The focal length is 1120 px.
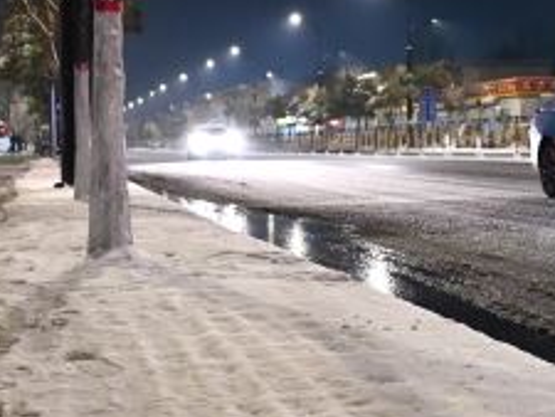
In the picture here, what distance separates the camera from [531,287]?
5910mm

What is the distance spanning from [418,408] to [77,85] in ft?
35.4

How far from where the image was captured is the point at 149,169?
28.3 meters

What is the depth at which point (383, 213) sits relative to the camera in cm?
1115

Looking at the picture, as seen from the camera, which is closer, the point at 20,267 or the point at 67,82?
the point at 20,267

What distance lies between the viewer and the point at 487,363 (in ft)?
12.4

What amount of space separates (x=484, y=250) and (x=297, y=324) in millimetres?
3294

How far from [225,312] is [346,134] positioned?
53.0 metres

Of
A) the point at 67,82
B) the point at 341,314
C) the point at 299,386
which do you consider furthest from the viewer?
the point at 67,82

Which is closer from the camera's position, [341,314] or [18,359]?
[18,359]

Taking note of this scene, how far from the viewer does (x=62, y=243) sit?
27.4ft

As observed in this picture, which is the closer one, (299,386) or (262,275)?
(299,386)

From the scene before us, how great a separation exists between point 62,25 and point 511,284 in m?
11.0

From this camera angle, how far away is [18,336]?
15.0 feet

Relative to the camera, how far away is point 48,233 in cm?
919

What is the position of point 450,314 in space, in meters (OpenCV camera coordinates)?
(0.81, 0.49, 5.21)

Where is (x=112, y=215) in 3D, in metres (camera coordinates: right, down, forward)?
(-1.04, 0.04, 7.45)

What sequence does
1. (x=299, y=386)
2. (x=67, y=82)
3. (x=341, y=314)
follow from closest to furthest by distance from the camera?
(x=299, y=386), (x=341, y=314), (x=67, y=82)

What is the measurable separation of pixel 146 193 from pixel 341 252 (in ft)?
25.7

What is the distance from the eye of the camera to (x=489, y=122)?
4356 centimetres

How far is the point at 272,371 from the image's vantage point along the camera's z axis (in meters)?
3.76

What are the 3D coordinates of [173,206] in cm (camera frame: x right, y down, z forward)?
(-111, -4, 1270)

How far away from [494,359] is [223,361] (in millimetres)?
935
